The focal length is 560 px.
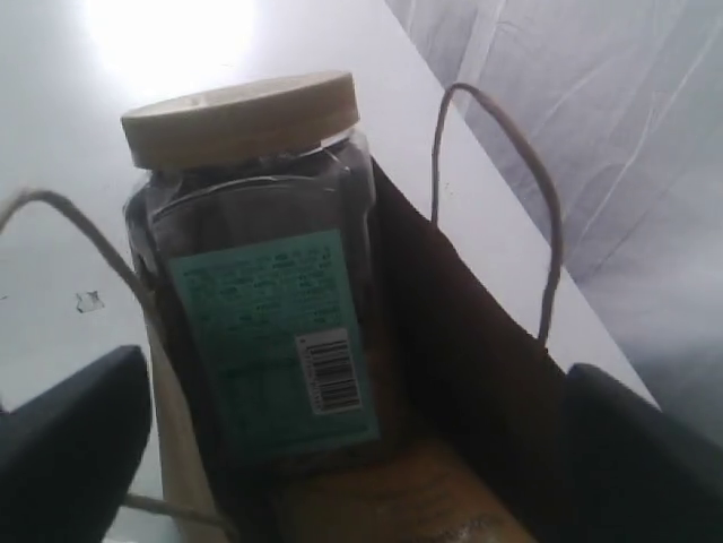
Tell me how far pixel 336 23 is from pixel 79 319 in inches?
23.39

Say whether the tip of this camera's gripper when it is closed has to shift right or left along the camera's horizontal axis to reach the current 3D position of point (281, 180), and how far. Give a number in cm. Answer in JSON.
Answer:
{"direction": "left", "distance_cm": 2.6}

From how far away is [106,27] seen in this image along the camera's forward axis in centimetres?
75.8

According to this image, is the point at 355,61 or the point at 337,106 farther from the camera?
the point at 355,61

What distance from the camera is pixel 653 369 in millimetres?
577

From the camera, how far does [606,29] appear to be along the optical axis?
59.9cm

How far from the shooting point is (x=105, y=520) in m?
0.10

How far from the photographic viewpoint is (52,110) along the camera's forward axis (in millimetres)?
636

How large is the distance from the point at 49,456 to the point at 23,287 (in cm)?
48.1

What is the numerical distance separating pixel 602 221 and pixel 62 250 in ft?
1.87

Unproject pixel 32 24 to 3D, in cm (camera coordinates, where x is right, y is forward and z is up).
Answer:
(-43.3, 74.1, 29.4)

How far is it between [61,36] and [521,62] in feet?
1.98

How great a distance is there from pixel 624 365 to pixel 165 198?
0.49m

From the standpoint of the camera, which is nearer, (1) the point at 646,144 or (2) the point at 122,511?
(2) the point at 122,511

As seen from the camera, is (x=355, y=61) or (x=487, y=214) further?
(x=355, y=61)

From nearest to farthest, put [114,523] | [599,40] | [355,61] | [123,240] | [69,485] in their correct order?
[69,485], [114,523], [123,240], [599,40], [355,61]

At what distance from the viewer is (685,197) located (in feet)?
1.76

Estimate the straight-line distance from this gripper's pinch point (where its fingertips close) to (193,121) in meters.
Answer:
0.11

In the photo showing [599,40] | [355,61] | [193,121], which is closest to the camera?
[193,121]

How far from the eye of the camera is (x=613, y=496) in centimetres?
9.8

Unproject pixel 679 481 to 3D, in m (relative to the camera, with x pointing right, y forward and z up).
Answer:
(0.046, 0.081, -0.034)

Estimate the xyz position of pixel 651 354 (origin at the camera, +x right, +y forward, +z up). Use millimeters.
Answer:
(302, 583, -111)

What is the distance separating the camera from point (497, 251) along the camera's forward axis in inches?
23.79

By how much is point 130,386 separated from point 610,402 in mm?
89

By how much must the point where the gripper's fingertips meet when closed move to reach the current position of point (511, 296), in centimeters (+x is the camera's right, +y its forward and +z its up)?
(15.4, 44.7, -1.9)

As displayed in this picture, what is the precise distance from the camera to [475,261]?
1.936 feet

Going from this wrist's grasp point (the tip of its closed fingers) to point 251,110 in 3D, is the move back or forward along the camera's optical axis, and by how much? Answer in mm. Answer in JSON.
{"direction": "forward", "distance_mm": 64}
